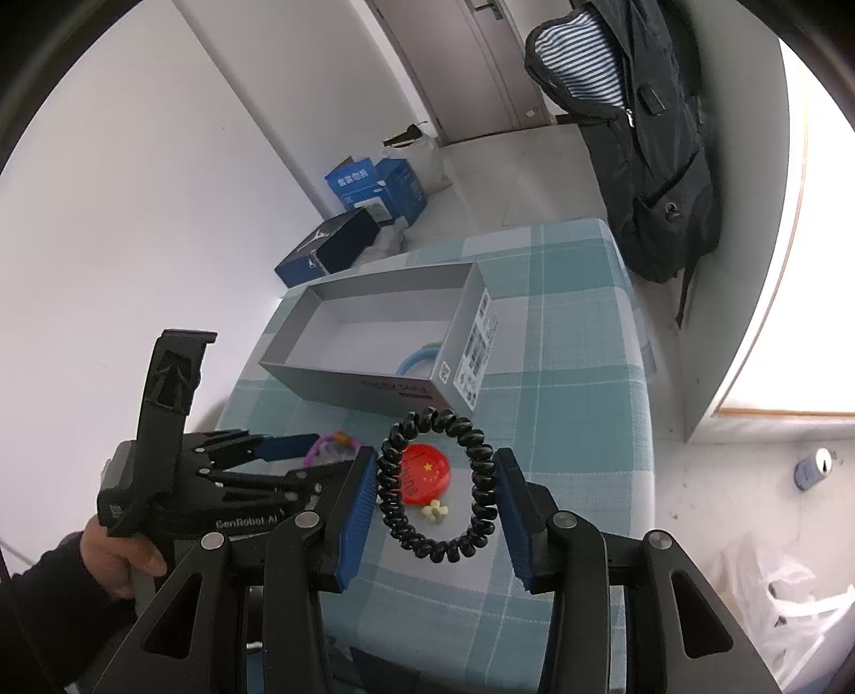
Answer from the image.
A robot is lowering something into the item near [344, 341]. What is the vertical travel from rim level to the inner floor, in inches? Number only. 2.3
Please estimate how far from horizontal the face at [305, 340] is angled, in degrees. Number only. 89
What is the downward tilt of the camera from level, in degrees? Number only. 43
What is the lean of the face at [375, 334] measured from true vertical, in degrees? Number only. 88
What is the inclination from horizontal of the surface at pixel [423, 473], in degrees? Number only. 17
